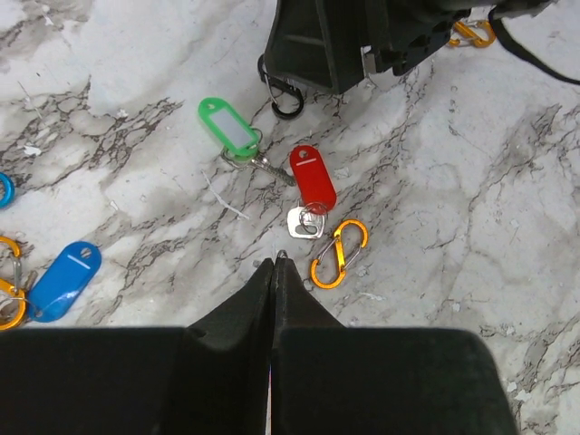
**Question:** Is the blue key tag at (66, 282) small enough across to fit a 0.039 meters opening?
1. No
2. Yes
**Answer:** 2

**Question:** Which object has the greater depth, the green key tag at (228, 127) or the blue key tag at (66, 282)?
1. the blue key tag
2. the green key tag
**Answer:** 2

**Question:** Estimate the camera's range to the red key tag at (313, 175).
1. 0.237 meters
2. 0.164 meters
**Answer:** 1

**Question:** Calculate the distance from the green key tag at (228, 127) to the blue key tag at (66, 282).
1. 0.064 meters
2. 0.132 meters
**Answer:** 2

